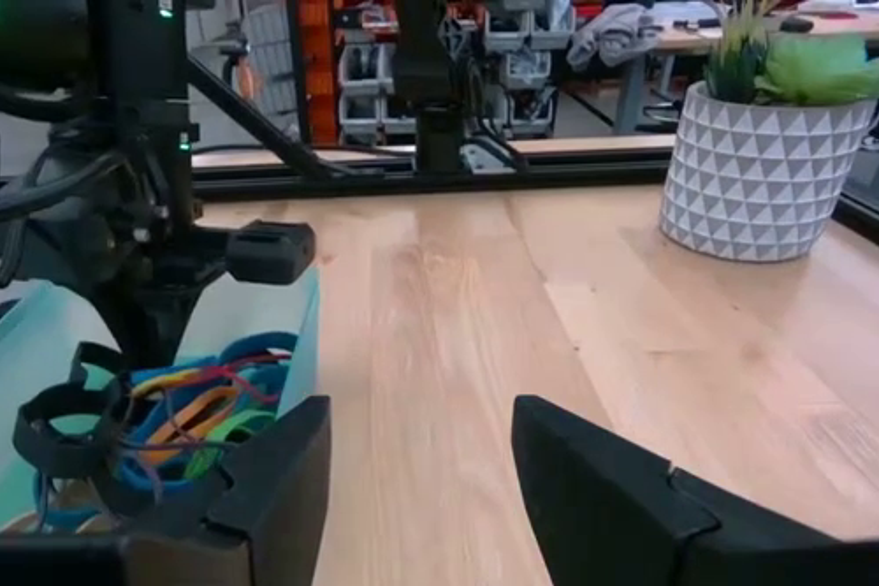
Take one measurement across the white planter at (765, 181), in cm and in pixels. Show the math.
Physical size: about 12.3 cm
Edges: (757, 261), (773, 107)
Apparent size = sqrt((773 - 757)^2 + (261 - 107)^2) = 155 px
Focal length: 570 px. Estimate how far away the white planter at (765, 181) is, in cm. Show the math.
Distance = focal length * physical size / apparent size = 570 * 12.3 / 155 = 45.2 cm
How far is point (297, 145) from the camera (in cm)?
63.6
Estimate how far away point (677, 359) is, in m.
0.38
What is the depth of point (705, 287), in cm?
44.9
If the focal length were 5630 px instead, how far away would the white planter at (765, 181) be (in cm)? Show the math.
Distance = focal length * physical size / apparent size = 5630 * 12.3 / 155 = 446.8 cm
